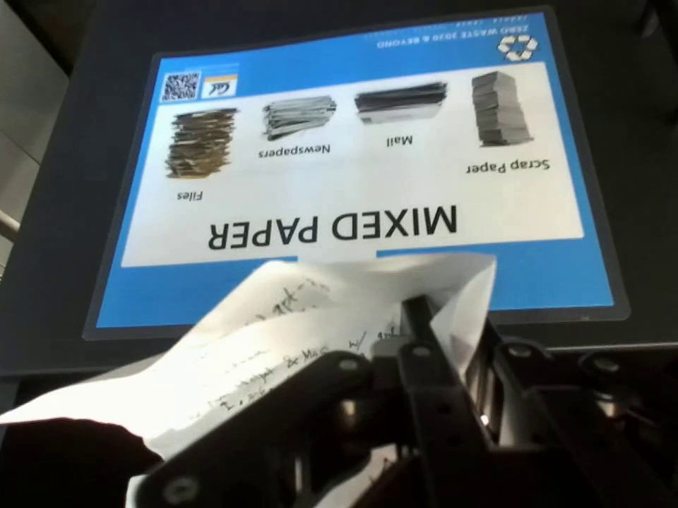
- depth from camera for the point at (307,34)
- 38.2 centimetres.
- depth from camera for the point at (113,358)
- 28.9 centimetres.
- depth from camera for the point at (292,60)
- 37.2 centimetres.
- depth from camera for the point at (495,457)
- 9.0 centimetres.
